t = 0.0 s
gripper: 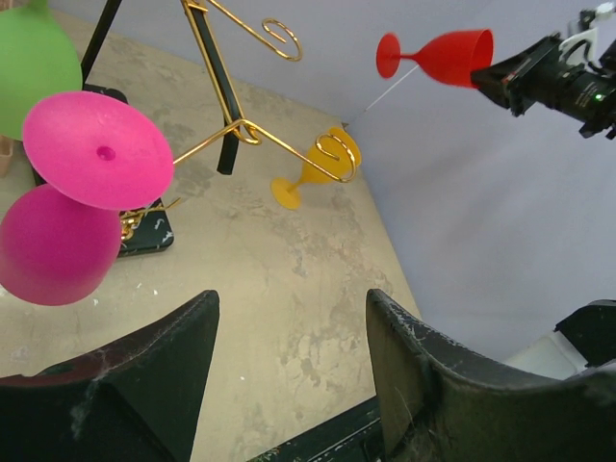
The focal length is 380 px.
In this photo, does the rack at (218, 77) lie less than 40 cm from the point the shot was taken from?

Yes.

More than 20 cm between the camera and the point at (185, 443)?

No.

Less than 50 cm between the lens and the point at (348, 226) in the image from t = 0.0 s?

No.

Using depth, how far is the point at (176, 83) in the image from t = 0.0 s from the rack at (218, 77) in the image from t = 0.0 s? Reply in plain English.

Going straight from the point at (176, 83) in the image from t = 0.0 s to the rack at (218, 77) in the image from t = 0.0 s covers 44.0 cm.

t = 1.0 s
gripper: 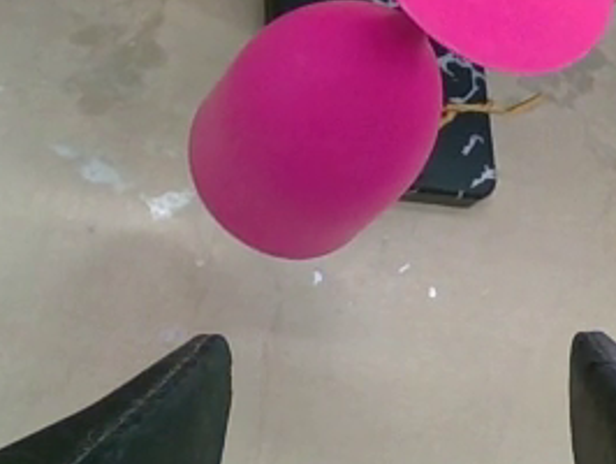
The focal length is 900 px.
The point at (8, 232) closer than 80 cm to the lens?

Yes.

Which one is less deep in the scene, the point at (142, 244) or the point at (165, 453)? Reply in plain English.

Of the point at (142, 244) and the point at (165, 453), the shallower in depth is the point at (165, 453).

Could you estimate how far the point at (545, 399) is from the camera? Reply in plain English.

From the lens, the point at (545, 399) is about 52.6 cm away.

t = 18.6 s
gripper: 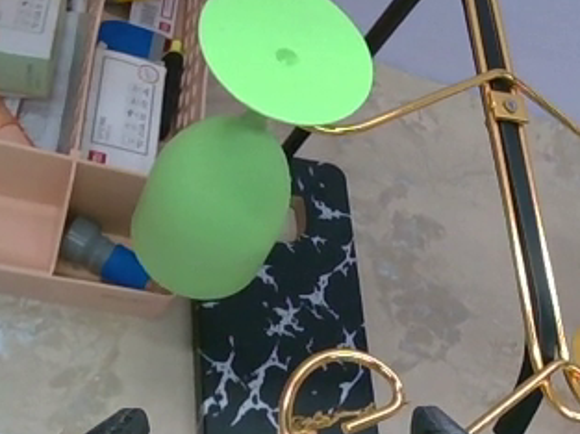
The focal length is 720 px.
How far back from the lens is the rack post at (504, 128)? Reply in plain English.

The scene depth at the rack post at (504, 128) is 34.4 cm.

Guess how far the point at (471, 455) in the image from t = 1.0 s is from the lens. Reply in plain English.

Looking through the camera, the point at (471, 455) in the image from t = 1.0 s is about 49.6 cm away.

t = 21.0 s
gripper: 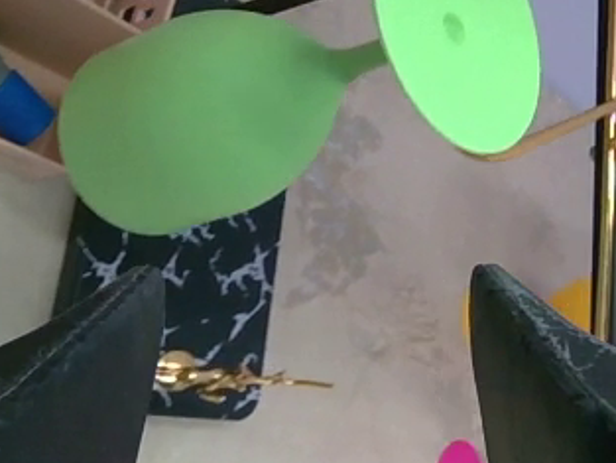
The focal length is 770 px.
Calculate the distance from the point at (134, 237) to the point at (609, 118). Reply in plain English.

Straight-line distance, the point at (134, 237) to the point at (609, 118): 26.5 cm.

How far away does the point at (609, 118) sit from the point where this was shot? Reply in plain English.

The point at (609, 118) appears at a camera distance of 28.4 cm.

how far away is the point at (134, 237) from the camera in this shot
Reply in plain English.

Along the camera's viewing axis, the point at (134, 237) is 43.7 cm out.

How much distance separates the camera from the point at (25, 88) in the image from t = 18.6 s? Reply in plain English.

The point at (25, 88) in the image from t = 18.6 s sits 51.8 cm from the camera.

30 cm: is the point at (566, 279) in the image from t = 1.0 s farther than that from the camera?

Yes.

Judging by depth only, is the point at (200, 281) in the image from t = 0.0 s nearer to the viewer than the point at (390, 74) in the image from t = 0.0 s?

Yes.

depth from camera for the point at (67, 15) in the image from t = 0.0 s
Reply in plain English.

Seen from the camera, the point at (67, 15) in the image from t = 0.0 s lies at a depth of 58.3 cm.

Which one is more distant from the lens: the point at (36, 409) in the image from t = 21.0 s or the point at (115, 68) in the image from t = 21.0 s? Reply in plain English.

Of the point at (36, 409) in the image from t = 21.0 s and the point at (115, 68) in the image from t = 21.0 s, the one sitting further away is the point at (115, 68) in the image from t = 21.0 s.

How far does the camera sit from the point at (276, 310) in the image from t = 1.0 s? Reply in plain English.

In camera coordinates, the point at (276, 310) in the image from t = 1.0 s has a depth of 47.8 cm.

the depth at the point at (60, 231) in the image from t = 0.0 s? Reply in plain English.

From where the picture was taken, the point at (60, 231) in the image from t = 0.0 s is about 24.1 cm away.

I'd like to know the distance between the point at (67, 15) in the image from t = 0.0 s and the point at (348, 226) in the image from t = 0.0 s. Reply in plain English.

Going straight from the point at (67, 15) in the image from t = 0.0 s to the point at (348, 226) in the image from t = 0.0 s covers 63.4 cm.

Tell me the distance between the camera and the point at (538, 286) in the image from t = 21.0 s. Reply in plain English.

In camera coordinates, the point at (538, 286) in the image from t = 21.0 s has a depth of 80.3 cm.

